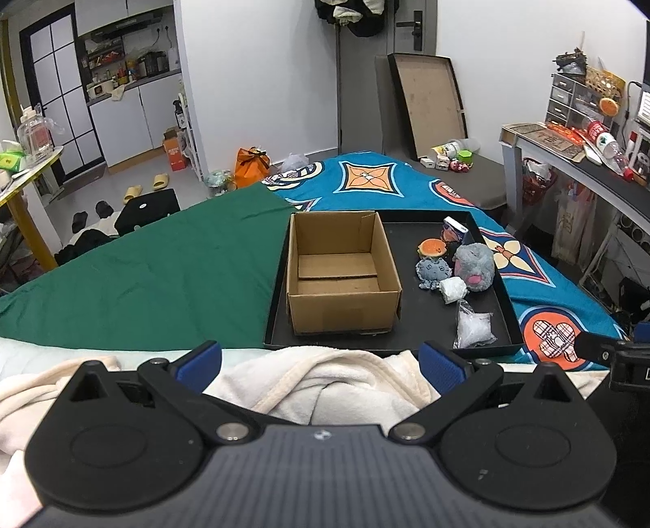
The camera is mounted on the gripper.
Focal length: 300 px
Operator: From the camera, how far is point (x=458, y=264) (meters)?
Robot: 0.485
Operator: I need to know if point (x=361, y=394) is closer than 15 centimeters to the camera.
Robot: No
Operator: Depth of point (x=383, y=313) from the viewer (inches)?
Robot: 15.6
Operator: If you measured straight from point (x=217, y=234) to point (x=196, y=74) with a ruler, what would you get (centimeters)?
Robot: 113.9
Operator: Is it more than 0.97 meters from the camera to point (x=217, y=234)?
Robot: No
